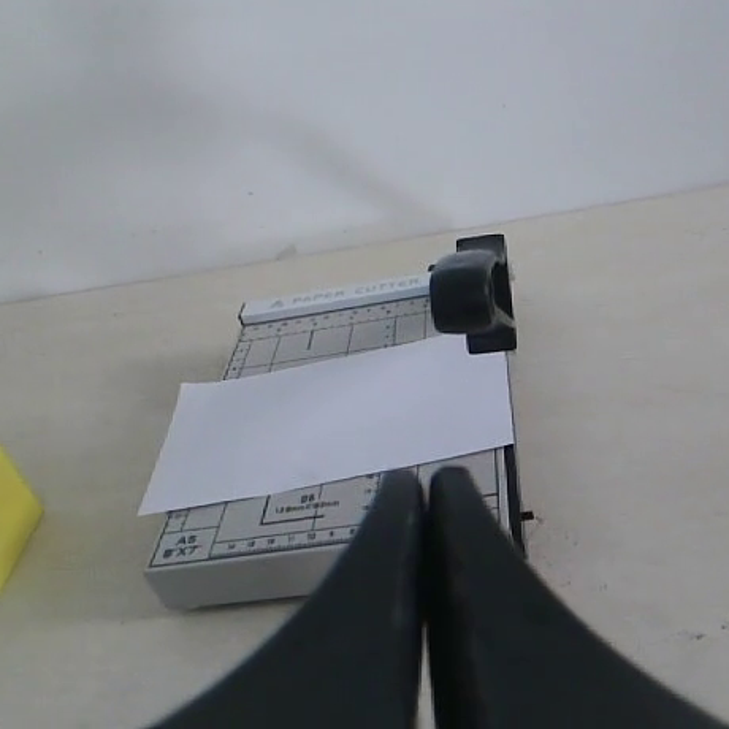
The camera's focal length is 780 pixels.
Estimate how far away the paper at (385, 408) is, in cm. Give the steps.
True size ≈ 20.5 cm
Edges: (162, 451), (508, 386)
Apparent size = √((508 − 162)² + (451 − 386)²) = 352 px
Distance from the camera = focal length × true size / apparent size = 780 × 20.5 / 352 = 45.4 cm
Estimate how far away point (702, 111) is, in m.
0.62
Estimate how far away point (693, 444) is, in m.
0.42
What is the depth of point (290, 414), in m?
0.46
